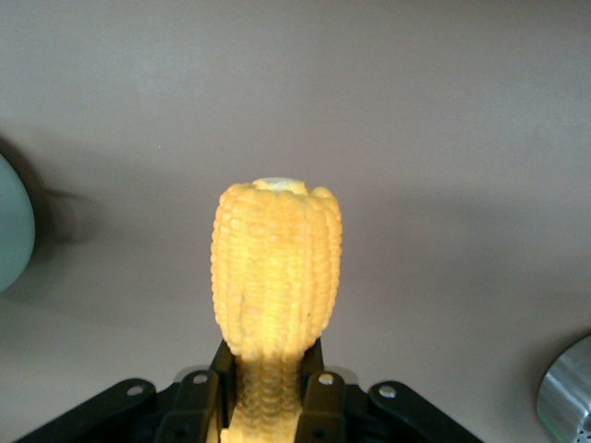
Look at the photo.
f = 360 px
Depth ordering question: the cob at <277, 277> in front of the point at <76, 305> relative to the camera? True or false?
True.
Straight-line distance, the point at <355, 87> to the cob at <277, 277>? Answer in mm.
Roughly 345 mm.
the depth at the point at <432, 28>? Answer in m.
It's about 0.386 m away.
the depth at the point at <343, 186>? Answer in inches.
I'd say 17.3 in.
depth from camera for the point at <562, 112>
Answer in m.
Close to 0.398 m.
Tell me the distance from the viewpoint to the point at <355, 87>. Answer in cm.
Looks like 40.8 cm.
